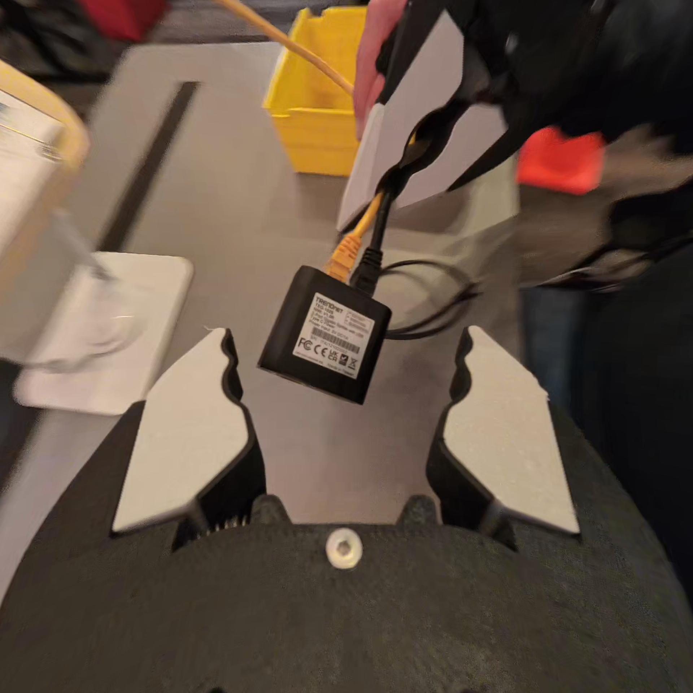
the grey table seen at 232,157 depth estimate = 0.490 meters
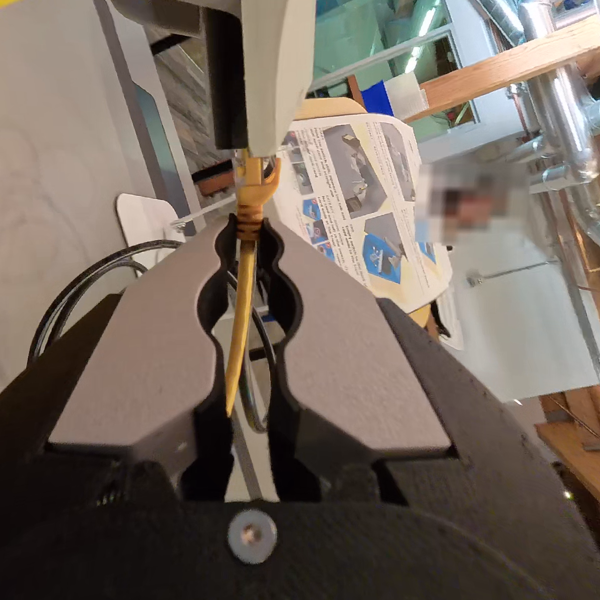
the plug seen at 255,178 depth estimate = 0.114 meters
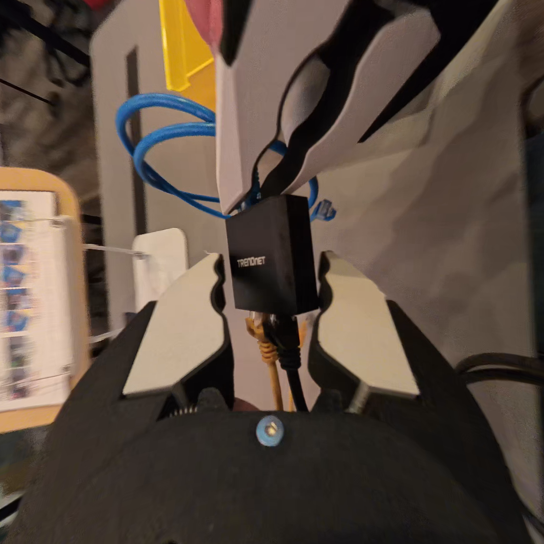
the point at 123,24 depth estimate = 0.503 meters
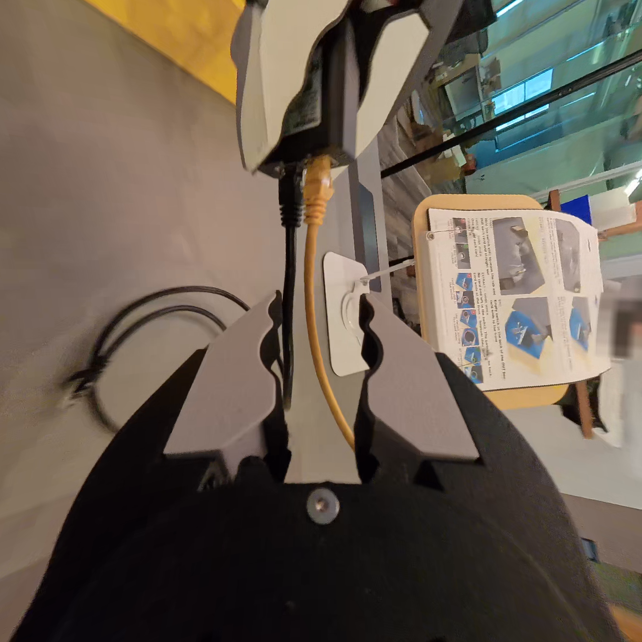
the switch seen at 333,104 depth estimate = 0.119 meters
